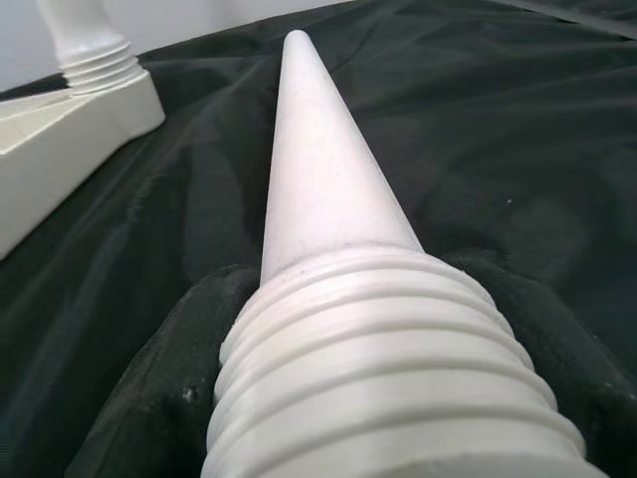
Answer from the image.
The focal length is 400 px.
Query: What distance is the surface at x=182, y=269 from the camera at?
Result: 13.4 cm
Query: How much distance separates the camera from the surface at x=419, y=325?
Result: 6.0 cm
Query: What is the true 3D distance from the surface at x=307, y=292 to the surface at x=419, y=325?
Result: 1.8 cm
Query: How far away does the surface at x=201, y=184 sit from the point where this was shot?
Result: 17.7 cm
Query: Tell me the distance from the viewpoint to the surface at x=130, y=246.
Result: 14.4 cm
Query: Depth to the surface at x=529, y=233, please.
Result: 12.4 cm
